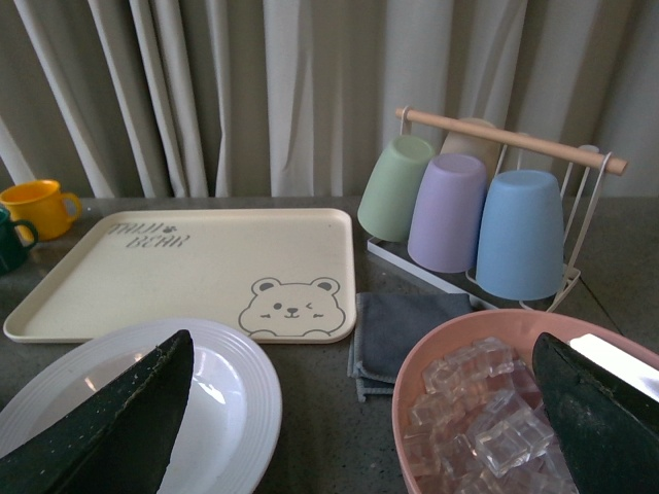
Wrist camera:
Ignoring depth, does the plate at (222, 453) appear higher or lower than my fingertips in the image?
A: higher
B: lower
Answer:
B
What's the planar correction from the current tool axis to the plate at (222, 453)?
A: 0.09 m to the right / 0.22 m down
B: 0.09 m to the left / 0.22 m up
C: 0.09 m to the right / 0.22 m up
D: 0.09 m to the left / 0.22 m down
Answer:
D
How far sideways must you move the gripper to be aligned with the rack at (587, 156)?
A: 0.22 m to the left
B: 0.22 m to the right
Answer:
B
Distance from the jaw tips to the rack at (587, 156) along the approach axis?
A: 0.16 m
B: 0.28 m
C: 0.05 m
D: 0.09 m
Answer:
B
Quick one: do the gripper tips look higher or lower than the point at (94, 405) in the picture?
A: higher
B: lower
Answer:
A
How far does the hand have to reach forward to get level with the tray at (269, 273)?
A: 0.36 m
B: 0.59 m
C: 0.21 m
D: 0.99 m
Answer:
A
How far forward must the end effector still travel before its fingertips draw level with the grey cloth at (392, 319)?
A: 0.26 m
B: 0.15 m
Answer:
A
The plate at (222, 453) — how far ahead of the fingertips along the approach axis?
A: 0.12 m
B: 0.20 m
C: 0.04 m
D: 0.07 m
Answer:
A
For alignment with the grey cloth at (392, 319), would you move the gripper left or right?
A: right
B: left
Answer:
A
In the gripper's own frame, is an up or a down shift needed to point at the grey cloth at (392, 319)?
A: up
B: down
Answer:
B
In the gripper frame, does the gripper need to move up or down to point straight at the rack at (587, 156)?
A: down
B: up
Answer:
A
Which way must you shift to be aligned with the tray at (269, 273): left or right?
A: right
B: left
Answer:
B
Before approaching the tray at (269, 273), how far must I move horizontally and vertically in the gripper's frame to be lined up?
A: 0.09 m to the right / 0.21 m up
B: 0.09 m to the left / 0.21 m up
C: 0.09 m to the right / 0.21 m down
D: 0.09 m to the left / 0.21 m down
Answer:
D
